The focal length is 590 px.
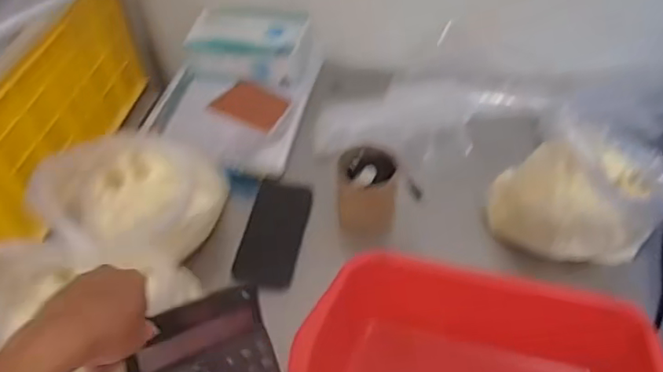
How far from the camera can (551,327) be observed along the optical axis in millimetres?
540

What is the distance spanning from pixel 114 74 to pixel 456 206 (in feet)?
2.177

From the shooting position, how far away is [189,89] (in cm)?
105.7

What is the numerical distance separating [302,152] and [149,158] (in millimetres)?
248

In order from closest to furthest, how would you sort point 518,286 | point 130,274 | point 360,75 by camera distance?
point 130,274, point 518,286, point 360,75

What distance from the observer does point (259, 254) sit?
2.619 feet

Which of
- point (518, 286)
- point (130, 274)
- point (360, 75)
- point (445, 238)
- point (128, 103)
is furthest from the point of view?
point (128, 103)

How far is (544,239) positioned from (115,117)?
0.773 meters

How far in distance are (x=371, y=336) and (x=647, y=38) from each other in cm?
70.4

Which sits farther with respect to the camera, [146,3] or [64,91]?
[146,3]

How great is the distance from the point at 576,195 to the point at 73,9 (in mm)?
808

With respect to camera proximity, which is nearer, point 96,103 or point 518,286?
point 518,286

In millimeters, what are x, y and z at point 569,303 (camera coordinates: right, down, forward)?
(215, 106, 532)

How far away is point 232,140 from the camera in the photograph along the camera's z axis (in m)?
0.913

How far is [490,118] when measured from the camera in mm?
917

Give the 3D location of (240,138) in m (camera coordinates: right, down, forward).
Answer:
(-0.142, -0.075, 0.922)

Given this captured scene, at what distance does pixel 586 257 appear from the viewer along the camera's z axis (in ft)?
2.496

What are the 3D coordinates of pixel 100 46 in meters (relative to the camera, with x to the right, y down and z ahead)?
(-0.407, -0.245, 1.033)

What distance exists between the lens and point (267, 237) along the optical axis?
32.10 inches

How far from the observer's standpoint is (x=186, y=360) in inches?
20.66

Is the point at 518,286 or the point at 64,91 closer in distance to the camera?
the point at 518,286

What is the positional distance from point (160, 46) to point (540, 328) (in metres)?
0.855

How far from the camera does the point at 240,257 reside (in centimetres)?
79.1
